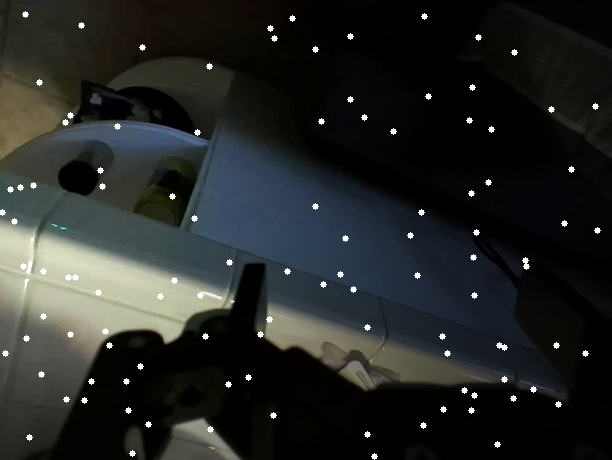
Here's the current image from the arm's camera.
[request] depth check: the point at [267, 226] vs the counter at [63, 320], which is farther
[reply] The point at [267, 226].
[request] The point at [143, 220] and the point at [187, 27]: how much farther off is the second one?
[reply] 693 mm.
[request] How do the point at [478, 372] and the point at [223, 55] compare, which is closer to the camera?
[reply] The point at [478, 372].
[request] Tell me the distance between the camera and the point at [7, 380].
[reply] 438 mm.
